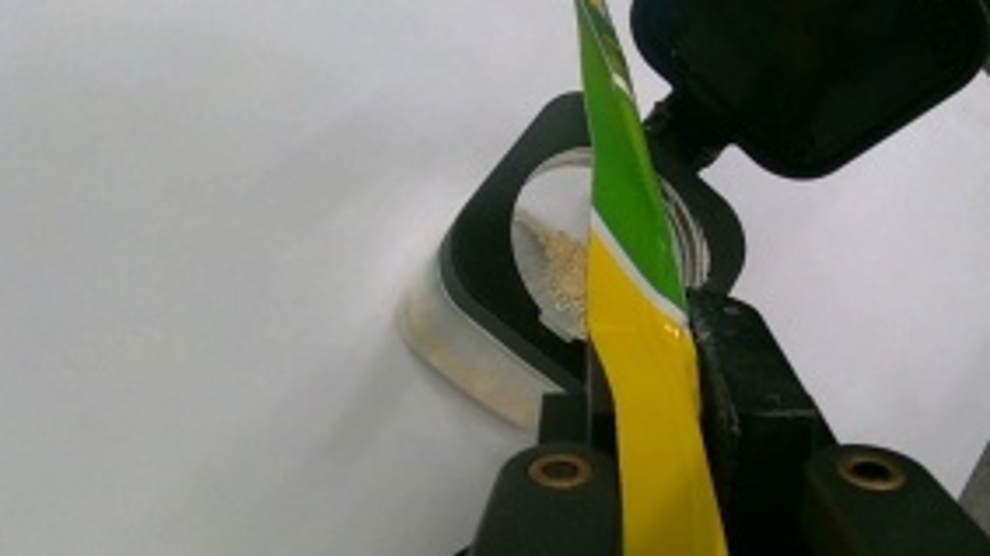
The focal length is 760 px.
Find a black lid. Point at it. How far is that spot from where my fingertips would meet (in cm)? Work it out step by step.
Where the fingertips would meet: at (659, 356), depth ≈ 11.2 cm
Black lid: at (816, 33), depth ≈ 18.5 cm
Forward = object depth - fingertip depth = 18.5 - 11.2 = 7.3 cm
Right of the fingertips ≈ 4.5 cm
Down from the fingertips ≈ -7.8 cm
Distance = √(forward² + right² + down²) = √(7.3² + 4.5² + (-7.8)²) = 11.6 cm
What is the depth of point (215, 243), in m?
0.243
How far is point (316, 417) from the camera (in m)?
0.246
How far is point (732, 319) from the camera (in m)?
0.102
